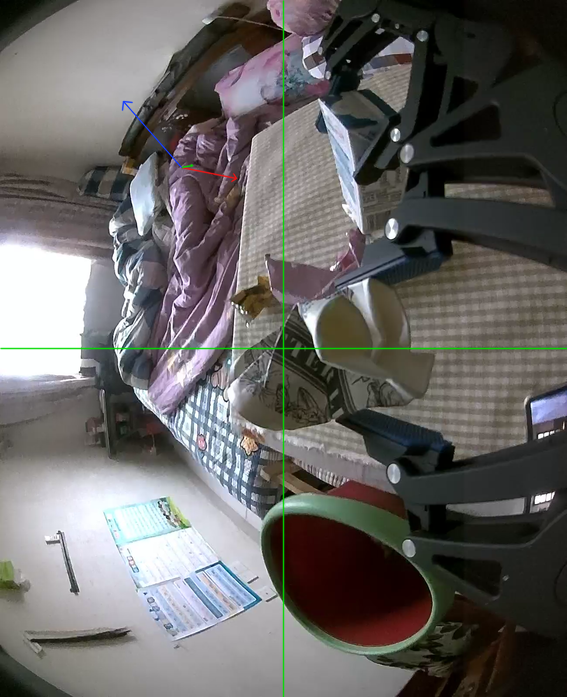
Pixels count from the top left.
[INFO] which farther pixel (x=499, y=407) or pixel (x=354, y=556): pixel (x=354, y=556)
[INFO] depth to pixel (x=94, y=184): 1.793 meters
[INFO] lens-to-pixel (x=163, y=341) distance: 1.359 meters
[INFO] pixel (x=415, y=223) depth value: 0.061 meters
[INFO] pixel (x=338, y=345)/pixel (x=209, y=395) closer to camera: pixel (x=338, y=345)
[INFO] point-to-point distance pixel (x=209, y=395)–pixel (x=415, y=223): 1.109 meters
